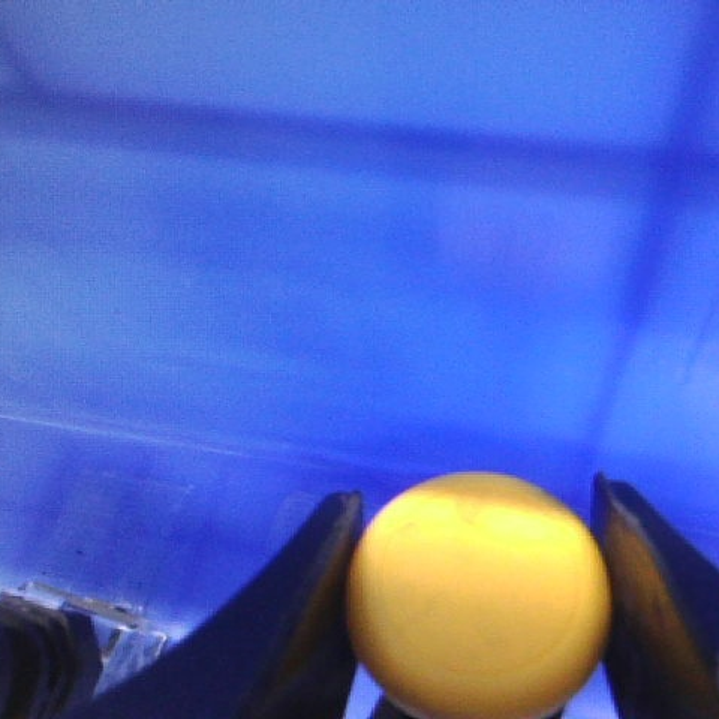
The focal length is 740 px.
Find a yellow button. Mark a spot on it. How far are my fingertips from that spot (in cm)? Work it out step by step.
Where the fingertips would meet: at (483, 544), depth ≈ 11.7 cm
Yellow button: at (480, 602), depth ≈ 9.0 cm
Ahead = object depth - fingertip depth = 9.0 - 11.7 = -2.7 cm
Right of the fingertips ≈ -0.1 cm
Down from the fingertips ≈ 0.0 cm
Straight-line distance = √(ahead² + right² + down²) = √((-2.7)² + (-0.1)² + 0.0²) = 2.7 cm
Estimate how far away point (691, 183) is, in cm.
8.3
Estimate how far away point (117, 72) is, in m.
0.08
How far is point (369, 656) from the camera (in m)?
0.09
